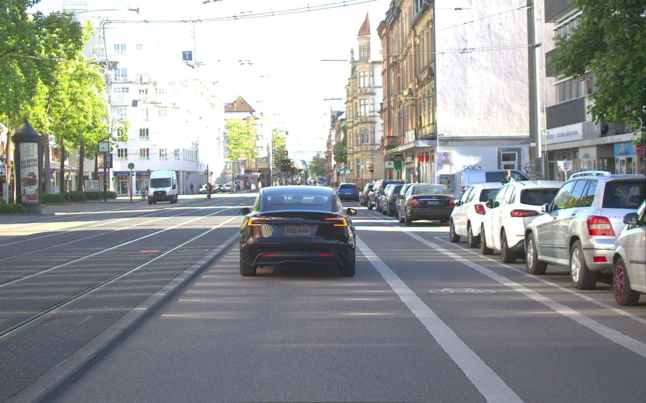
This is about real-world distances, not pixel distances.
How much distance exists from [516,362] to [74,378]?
3694 millimetres

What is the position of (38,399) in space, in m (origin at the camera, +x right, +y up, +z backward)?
(-1.96, -1.40, -8.02)

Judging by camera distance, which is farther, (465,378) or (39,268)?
(39,268)

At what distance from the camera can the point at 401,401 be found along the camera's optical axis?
8210mm

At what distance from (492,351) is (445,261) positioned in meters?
11.0

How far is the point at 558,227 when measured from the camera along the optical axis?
58.5 ft

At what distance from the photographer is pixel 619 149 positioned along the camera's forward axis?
50.8 meters

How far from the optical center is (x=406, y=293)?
51.3 ft

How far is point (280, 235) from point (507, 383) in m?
8.64

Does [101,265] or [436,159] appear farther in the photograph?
[436,159]

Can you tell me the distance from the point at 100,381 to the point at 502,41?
6409 cm

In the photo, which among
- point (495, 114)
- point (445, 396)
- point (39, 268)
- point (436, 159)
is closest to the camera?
point (445, 396)

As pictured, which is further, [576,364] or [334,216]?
[334,216]

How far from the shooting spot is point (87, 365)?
957cm

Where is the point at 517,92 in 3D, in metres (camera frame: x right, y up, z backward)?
(12.08, 6.45, -70.94)

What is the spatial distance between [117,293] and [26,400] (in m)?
7.31

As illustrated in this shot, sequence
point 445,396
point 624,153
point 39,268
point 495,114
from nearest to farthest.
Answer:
point 445,396
point 39,268
point 624,153
point 495,114

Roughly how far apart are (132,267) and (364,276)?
4.14 meters

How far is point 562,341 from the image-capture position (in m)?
11.2

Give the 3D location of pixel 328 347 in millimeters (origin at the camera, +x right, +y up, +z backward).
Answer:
(75, -1407, -10847)

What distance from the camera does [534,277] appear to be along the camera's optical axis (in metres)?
17.9

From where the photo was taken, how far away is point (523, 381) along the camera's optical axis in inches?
357

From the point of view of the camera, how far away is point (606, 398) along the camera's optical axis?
830 cm
